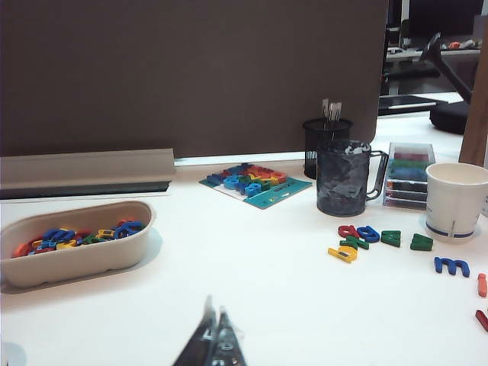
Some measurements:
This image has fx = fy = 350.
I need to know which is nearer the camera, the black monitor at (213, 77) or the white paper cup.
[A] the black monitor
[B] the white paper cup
B
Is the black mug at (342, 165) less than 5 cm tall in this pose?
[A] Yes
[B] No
B
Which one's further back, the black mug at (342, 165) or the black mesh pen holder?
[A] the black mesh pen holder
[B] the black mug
A
